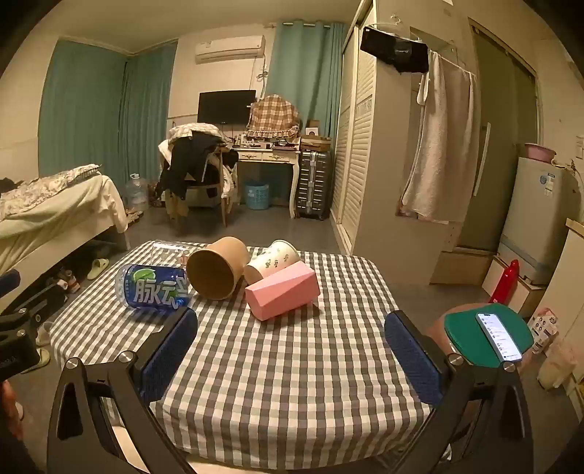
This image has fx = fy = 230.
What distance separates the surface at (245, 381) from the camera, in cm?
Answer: That's 21.5 cm.
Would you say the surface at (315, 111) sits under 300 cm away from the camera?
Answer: yes
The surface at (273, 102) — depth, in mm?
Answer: Maybe 2214 mm.
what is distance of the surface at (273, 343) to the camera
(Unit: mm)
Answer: 271 mm from the camera.
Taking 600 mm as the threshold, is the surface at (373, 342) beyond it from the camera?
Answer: no
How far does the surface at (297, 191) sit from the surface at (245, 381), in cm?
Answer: About 220.7 cm, straight-line.
